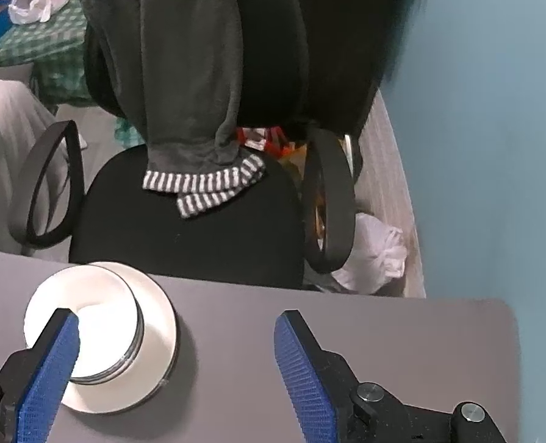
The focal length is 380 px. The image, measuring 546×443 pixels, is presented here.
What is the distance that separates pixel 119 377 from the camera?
33.0 centimetres

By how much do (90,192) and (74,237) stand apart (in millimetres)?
114

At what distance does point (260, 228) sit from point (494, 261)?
1.522 ft

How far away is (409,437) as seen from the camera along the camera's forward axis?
0.071 meters

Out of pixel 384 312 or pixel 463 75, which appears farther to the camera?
pixel 463 75

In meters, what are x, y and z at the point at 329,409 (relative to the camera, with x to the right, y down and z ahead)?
(0.016, 0.044, 0.081)

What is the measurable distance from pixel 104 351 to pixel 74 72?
147.1 cm

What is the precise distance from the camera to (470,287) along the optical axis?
2.093 ft

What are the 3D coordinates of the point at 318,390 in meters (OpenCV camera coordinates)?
(0.013, 0.042, 0.088)

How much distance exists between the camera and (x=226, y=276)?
0.713 metres

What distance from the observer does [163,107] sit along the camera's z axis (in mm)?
739

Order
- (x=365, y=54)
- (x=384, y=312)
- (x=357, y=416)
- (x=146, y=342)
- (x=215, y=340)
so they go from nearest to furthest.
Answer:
(x=357, y=416)
(x=146, y=342)
(x=215, y=340)
(x=384, y=312)
(x=365, y=54)

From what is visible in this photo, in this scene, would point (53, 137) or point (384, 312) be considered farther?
point (53, 137)

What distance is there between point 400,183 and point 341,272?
29.6cm

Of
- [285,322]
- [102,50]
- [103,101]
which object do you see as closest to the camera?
[285,322]

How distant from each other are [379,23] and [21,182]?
963 mm

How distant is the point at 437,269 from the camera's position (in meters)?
0.774

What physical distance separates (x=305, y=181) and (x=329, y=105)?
0.509m

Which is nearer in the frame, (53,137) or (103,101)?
(53,137)

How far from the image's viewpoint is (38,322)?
286mm

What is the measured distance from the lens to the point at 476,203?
0.634m

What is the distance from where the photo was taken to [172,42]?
638mm

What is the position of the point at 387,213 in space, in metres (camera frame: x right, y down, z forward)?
(0.337, -0.023, 1.061)
